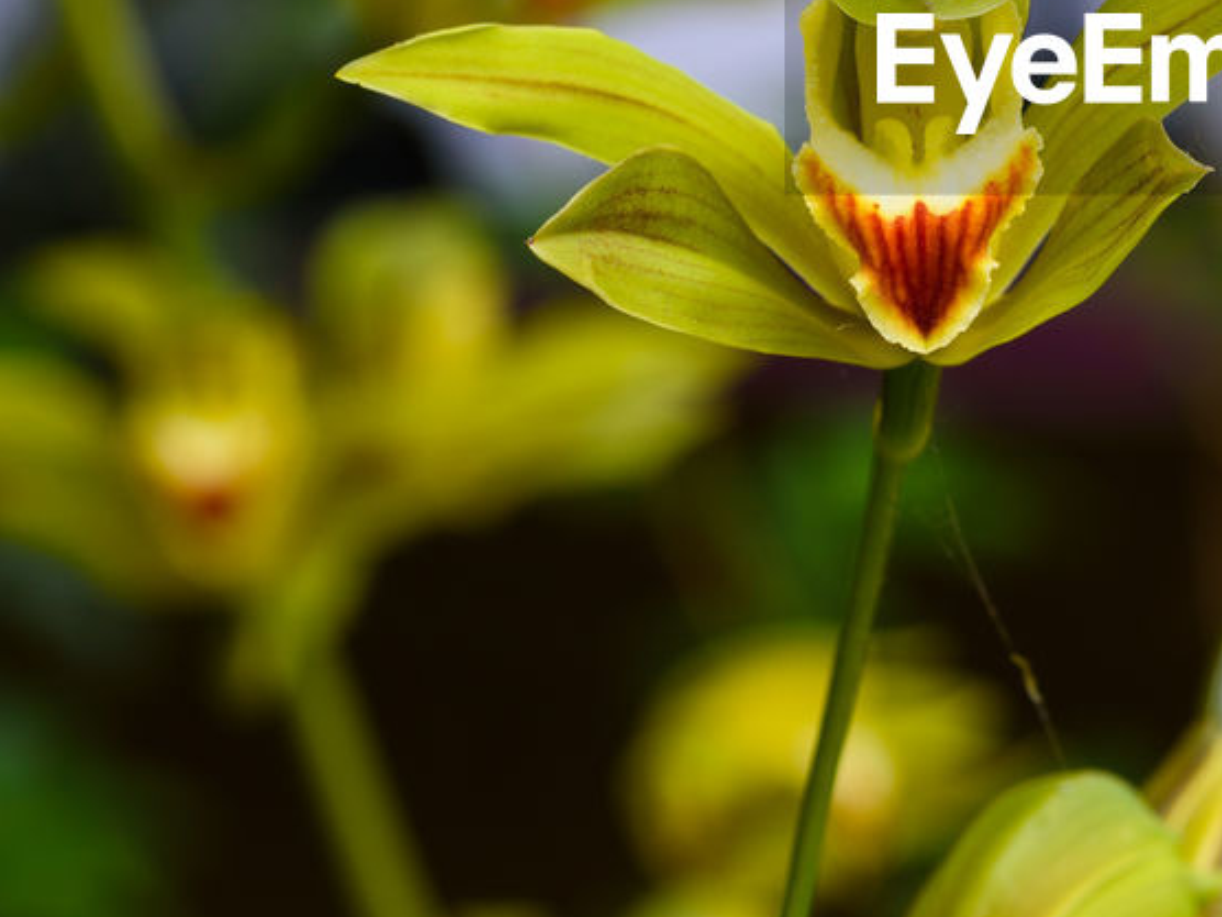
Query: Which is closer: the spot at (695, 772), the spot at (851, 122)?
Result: the spot at (851, 122)
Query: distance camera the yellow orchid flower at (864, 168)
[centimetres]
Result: 18.7 cm
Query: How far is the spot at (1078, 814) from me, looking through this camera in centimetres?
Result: 20.0 cm
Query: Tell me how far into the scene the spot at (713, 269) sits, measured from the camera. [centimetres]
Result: 18.8 cm
